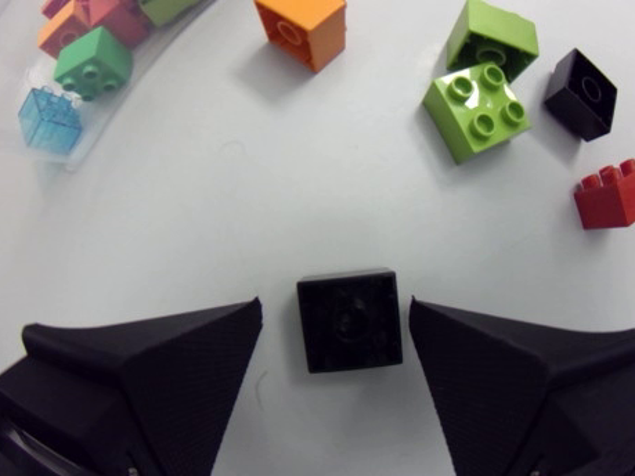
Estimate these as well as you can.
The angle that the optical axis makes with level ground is 85°.
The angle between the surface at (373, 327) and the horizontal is 2°.
